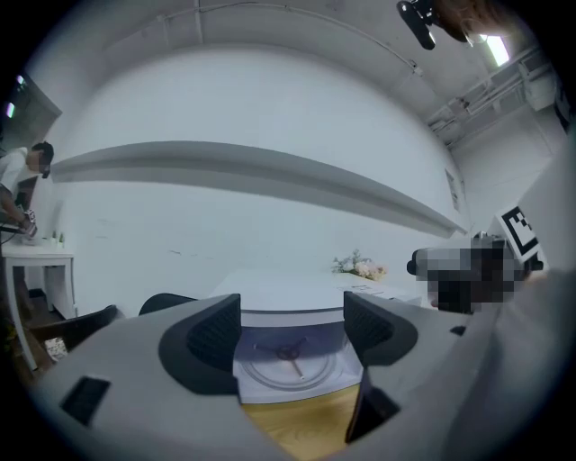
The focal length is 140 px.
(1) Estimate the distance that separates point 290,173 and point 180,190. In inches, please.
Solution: 23.0in
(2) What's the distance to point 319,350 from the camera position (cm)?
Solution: 31.3cm
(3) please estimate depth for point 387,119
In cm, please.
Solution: 83.7cm
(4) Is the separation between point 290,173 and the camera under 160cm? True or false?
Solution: True
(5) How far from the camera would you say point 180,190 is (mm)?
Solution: 568mm
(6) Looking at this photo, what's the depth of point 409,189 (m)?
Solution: 0.741m
